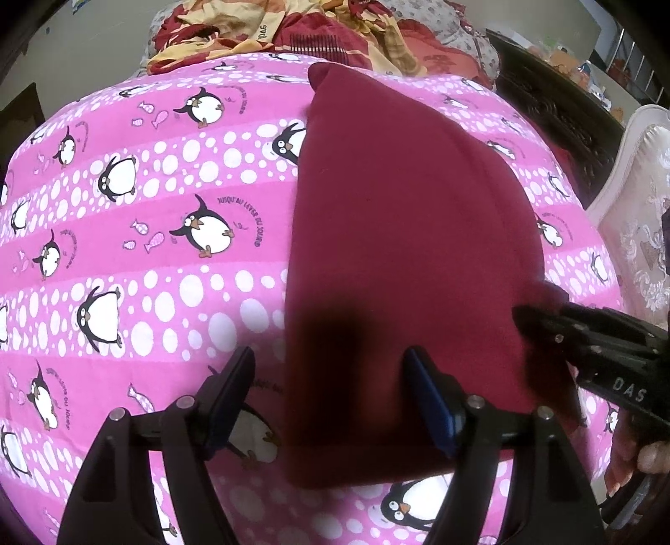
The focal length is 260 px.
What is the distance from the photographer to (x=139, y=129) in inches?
6.78

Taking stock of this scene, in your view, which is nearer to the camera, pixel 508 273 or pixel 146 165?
pixel 508 273

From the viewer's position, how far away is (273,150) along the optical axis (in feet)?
0.646

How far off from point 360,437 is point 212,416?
68mm

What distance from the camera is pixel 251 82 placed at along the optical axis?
206 mm

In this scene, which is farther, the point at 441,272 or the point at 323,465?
the point at 441,272

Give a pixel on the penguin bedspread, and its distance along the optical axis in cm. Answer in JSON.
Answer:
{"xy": [125, 234], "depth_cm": 16.8}

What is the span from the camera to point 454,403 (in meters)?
0.071

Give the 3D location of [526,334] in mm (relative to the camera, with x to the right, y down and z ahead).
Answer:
(126, 34, 127)

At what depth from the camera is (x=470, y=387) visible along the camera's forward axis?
11.4 centimetres

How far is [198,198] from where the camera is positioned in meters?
0.186

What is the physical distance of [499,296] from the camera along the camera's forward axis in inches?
5.37

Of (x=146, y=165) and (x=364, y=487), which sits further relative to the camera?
(x=146, y=165)

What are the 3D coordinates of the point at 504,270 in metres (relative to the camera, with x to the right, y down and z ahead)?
(0.116, -0.007, 0.144)

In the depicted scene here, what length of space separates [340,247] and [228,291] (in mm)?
84

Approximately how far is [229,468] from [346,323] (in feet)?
0.359

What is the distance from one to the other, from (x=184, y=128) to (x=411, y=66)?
0.724 meters

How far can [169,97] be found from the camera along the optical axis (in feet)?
0.584
